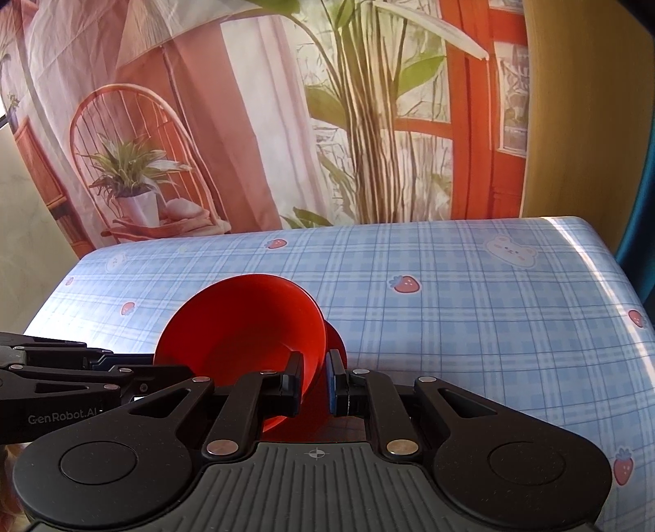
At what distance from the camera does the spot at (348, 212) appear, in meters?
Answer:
0.489 m
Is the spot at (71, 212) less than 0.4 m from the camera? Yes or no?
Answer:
no
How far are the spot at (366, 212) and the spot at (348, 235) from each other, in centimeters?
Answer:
10.8 cm
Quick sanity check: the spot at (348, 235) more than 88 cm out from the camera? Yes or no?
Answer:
no
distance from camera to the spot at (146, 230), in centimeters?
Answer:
63.8 cm
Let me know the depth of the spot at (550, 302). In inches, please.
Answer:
9.4 in
